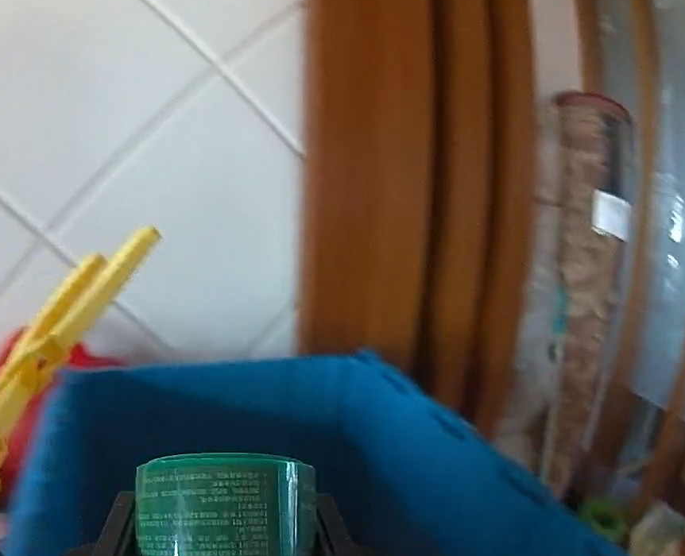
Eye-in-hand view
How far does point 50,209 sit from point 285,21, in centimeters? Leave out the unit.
54.1
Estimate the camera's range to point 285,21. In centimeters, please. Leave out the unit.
82.9
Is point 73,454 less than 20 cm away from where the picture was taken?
No.
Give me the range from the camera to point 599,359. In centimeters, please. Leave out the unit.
109.1
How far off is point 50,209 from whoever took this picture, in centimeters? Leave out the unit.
69.5
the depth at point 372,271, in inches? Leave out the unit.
33.9
